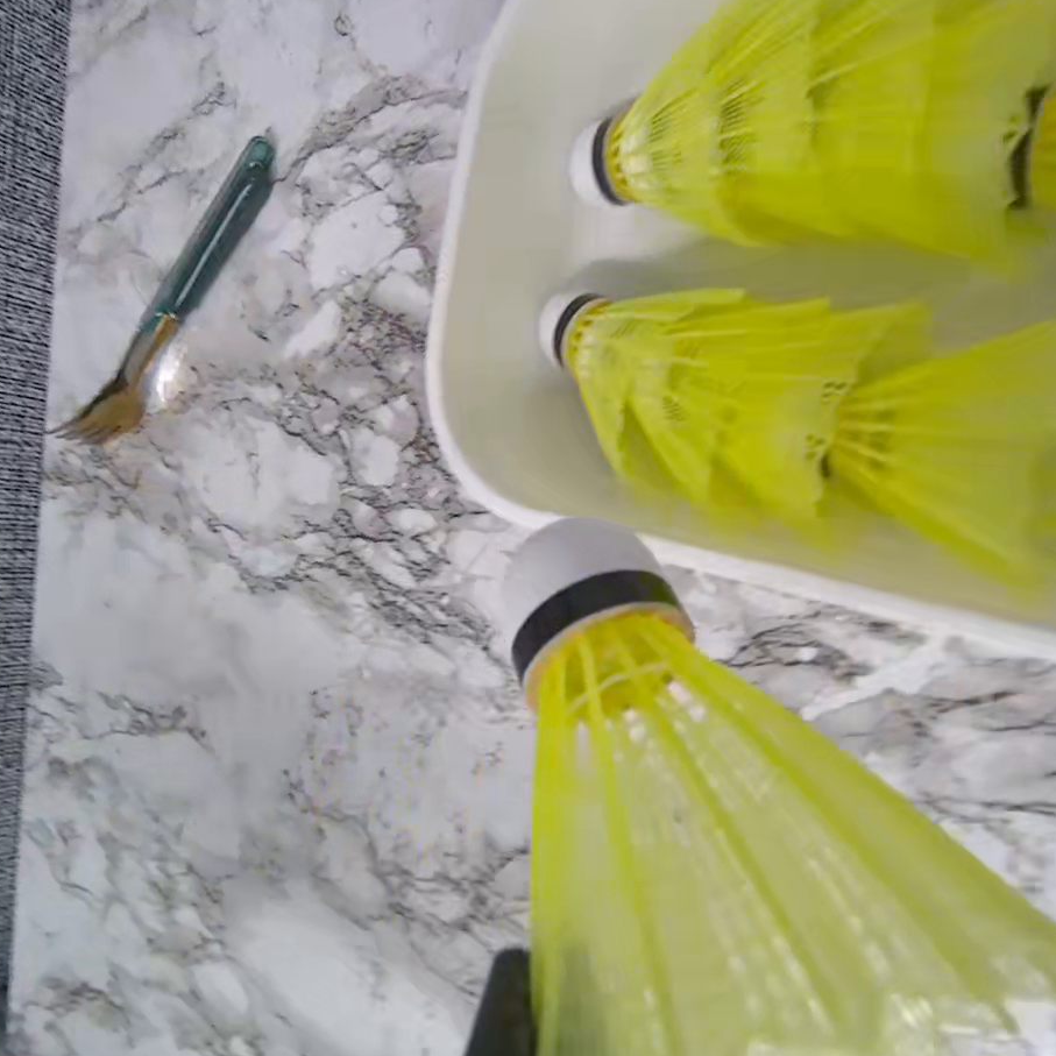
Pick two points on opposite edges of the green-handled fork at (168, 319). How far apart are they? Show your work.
Physical size ≈ 18.4 cm
Opposite edges: (88, 440), (274, 162)
Size in the image = √((274 - 88)² + (440 - 162)²) = 334 px
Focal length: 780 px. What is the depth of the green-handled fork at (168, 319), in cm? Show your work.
Distance from the camera = focal length × physical size / size in the image = 780 × 18.4 / 334 = 43.0 cm
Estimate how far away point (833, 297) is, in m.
0.24
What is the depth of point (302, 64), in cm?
38.0
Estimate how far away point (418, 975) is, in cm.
32.6
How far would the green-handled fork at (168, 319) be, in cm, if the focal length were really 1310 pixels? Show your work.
Distance from the camera = focal length × physical size / size in the image = 1310 × 18.4 / 334 = 72.2 cm
